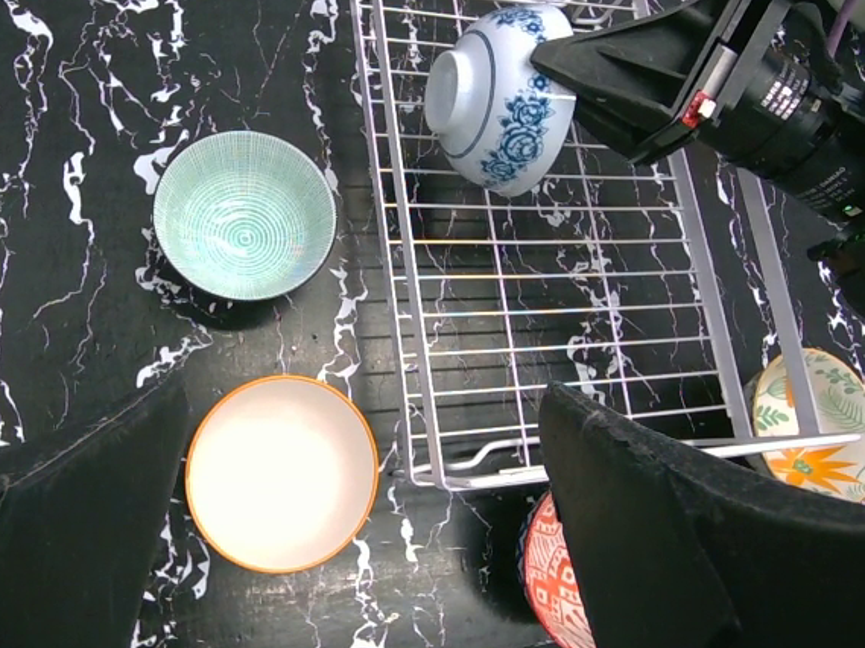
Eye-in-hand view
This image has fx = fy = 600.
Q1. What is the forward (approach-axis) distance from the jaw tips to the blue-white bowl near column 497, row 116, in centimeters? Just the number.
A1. 21.6

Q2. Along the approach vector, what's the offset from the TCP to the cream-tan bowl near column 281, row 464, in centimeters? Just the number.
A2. 8.5

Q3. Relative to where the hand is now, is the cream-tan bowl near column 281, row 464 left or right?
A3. left

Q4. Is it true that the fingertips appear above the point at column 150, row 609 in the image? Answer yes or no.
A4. Yes

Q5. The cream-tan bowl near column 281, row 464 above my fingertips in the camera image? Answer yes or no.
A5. No

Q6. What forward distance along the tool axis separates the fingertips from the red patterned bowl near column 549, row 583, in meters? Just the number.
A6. 0.037

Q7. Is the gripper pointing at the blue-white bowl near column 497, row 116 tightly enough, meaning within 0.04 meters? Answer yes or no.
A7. No

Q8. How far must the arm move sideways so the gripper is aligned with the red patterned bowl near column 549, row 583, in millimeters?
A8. right 126

